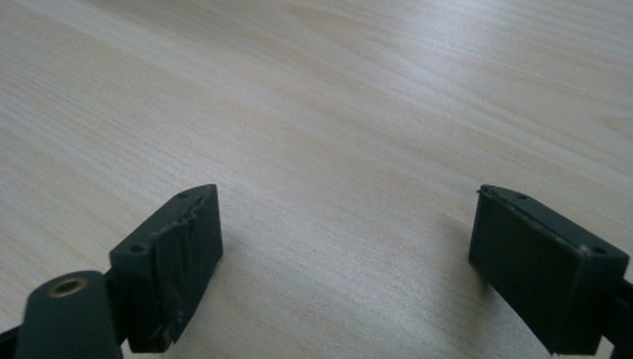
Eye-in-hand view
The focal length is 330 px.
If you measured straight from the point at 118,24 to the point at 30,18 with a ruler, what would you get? 1.7 inches
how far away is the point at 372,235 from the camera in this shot 4.2 inches
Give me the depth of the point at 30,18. 6.3 inches
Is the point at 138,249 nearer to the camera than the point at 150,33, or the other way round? The point at 138,249
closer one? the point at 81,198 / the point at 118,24 The point at 81,198
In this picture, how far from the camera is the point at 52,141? 4.9 inches
